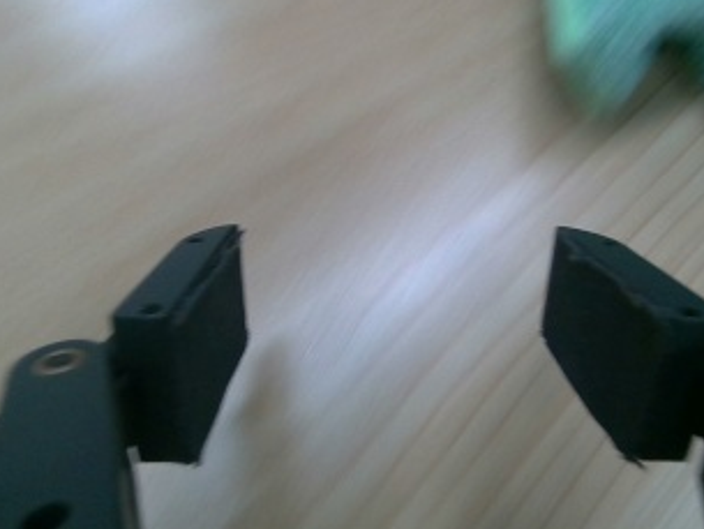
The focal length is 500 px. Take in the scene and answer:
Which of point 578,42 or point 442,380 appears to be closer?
point 442,380

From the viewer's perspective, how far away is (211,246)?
9.0 cm

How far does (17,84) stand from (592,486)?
20.2 centimetres

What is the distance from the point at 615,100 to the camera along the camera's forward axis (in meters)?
0.156

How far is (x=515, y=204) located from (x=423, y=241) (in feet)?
0.101

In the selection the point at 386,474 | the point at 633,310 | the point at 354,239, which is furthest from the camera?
the point at 354,239

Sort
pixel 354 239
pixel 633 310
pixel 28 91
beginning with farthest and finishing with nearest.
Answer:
pixel 28 91 > pixel 354 239 > pixel 633 310

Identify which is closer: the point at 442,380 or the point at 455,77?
the point at 442,380

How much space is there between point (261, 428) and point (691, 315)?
0.293 feet

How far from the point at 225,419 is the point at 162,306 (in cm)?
5.5

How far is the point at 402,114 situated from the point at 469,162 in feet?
0.089

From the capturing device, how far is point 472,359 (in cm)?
12.5

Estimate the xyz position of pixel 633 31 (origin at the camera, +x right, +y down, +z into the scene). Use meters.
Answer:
(0.083, -0.069, 0.145)

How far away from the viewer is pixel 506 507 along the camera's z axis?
11.0 centimetres

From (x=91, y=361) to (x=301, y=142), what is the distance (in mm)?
101

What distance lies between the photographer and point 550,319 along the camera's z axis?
3.95 inches

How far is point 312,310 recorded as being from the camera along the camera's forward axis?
0.130 metres

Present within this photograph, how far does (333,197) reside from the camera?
0.477 ft

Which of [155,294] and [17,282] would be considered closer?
[155,294]

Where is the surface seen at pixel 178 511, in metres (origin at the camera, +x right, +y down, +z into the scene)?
(-0.038, 0.054, 0.109)

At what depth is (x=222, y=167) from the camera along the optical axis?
0.149 metres

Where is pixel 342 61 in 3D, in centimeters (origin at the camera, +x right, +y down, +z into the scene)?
(-0.3, -6.9, 17.0)

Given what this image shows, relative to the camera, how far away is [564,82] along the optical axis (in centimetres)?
16.8
